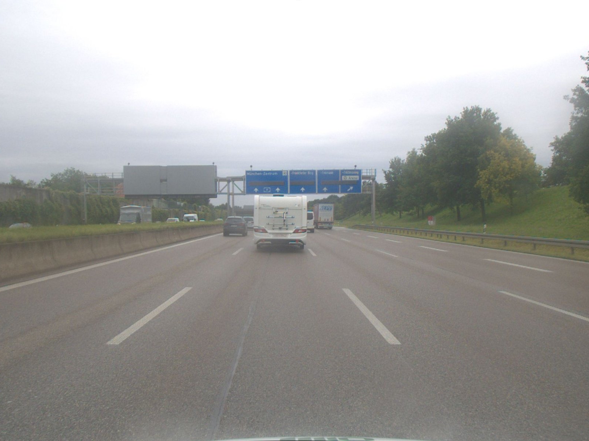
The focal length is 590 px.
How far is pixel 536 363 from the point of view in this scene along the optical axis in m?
6.46

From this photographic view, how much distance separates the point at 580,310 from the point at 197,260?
13920 millimetres

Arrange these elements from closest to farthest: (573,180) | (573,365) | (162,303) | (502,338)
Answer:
(573,365), (502,338), (162,303), (573,180)

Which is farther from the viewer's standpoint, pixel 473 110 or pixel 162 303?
pixel 473 110

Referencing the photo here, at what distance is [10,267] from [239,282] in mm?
5439

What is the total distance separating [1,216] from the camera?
75073mm

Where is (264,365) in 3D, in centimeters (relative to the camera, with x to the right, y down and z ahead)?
(-32, 147, 633)

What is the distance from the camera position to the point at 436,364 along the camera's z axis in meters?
6.41

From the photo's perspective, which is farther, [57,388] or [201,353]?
[201,353]

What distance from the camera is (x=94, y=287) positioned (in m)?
12.9

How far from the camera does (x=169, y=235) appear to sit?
112 feet

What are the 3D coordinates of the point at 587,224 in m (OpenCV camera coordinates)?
(23.21, 0.33, 47.01)

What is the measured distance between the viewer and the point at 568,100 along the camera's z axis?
134 feet

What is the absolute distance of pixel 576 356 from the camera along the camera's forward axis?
6836mm

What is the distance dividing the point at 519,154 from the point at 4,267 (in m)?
63.2

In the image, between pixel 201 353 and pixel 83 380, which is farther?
pixel 201 353

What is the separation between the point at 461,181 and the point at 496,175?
391 centimetres

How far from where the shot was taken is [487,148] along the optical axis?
67.5m

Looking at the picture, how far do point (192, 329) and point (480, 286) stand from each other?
8102mm

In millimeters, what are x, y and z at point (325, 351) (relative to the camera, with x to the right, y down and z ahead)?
(369, 1462, 6940)

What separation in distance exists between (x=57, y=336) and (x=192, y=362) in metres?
2.38

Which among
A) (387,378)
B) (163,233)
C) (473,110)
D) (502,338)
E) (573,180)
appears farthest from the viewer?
(473,110)

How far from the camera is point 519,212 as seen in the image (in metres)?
68.7
